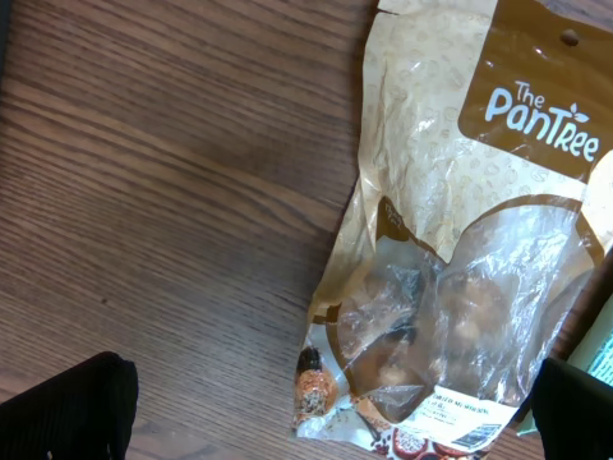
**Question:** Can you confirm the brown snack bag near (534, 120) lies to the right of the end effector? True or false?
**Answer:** True

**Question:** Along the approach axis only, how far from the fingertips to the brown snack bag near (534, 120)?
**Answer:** Approx. 90 mm

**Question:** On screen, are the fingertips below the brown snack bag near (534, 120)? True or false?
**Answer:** True

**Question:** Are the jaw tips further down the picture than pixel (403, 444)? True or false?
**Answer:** False

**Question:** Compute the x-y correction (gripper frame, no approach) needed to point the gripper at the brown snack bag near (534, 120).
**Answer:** Right: 80 mm, up: 41 mm

